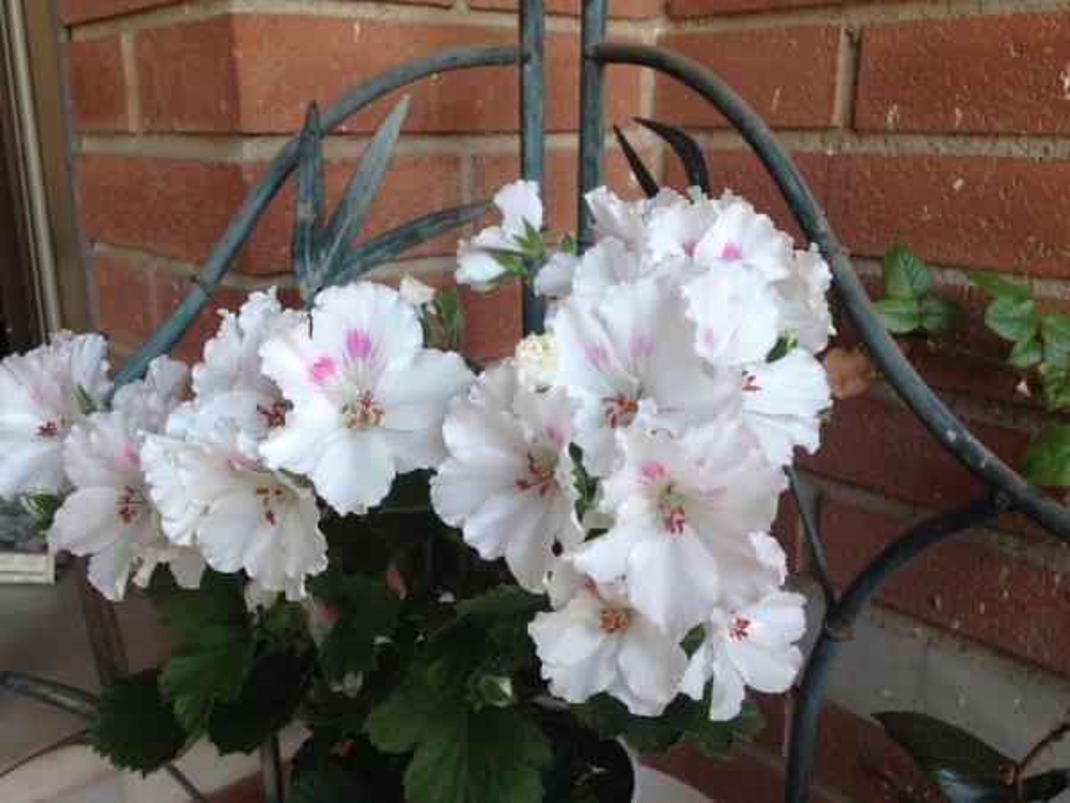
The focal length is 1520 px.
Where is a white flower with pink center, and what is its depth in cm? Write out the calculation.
Position in the image: (120, 488)
Opposite edges: (106, 596), (154, 361)
Size in the image = sqrt((154 - 106)^2 + (596 - 361)^2) = 240 px
Physical size ≈ 7.3 cm
Distance = focal length * physical size / size in the image = 1520 * 7.3 / 240 = 46.2 cm
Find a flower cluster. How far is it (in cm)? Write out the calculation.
Position in the image: (648, 441)
Opposite edges: (648, 200), (648, 714)
Size in the image = 714 - 200 = 514 px
Physical size ≈ 14.3 cm
Distance = focal length * physical size / size in the image = 1520 * 14.3 / 514 = 42.3 cm
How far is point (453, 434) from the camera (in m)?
0.423
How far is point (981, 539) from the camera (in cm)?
60.6
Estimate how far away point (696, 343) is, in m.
0.416
